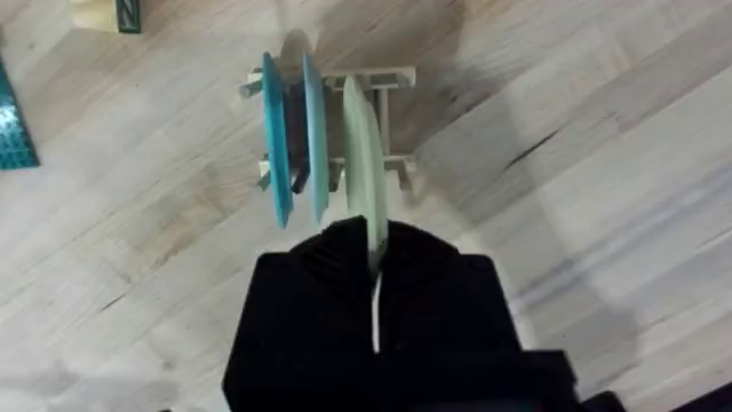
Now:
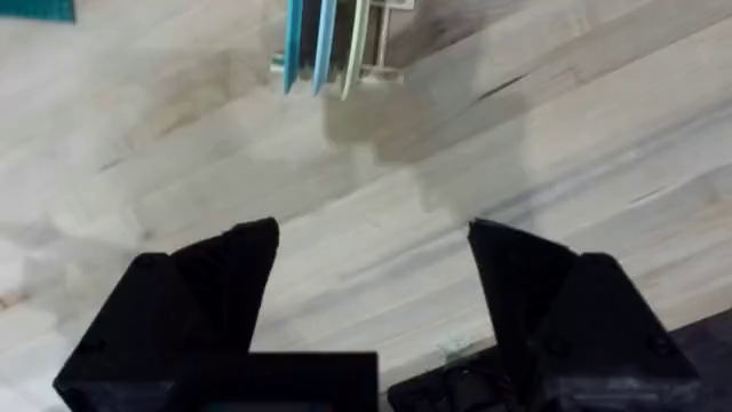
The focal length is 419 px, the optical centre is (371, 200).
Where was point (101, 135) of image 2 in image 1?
[94, 274]
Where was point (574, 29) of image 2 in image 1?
[610, 69]
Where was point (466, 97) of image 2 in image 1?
[492, 167]
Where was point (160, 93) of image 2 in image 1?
[148, 221]
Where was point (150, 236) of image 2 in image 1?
[170, 366]
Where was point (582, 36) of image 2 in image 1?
[621, 75]
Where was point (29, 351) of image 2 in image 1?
out of view
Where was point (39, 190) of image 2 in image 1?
[43, 339]
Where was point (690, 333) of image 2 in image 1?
out of view
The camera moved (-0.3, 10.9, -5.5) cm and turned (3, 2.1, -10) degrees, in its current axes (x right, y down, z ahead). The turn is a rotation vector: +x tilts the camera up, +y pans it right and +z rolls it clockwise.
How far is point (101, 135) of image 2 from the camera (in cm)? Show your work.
In image 1: (94, 274)
Lens distortion: small
With the camera's turn undone = (94, 274) rotated by (-3, -2.1, 10) degrees = (58, 246)
Shift in y = 246 - 135 = 111 px
Pixels from centre = 246 - 200 = 46 px
Depth = (focal length · move down - pixels from centre · move ahead) / shift = (419 · 10.9 - 46 · (-5.5)) / 111 = (4567.1 - (-253)) / 111 = 4820.1 / 111 = 43.4 cm
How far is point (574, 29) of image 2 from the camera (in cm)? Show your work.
In image 1: (610, 69)
Lens distortion: small
With the camera's turn undone = (610, 69) rotated by (-3, -2.1, 10) degrees = (604, 136)
Shift in y = 136 - 29 = 107 px
Pixels from centre = 136 - 200 = -64 px
Depth = (focal length · move down - pixels from centre · move ahead) / shift = (419 · 10.9 - (-64) · (-5.5)) / 107 = (4567.1 - 352) / 107 = 4215.1 / 107 = 39.4 cm
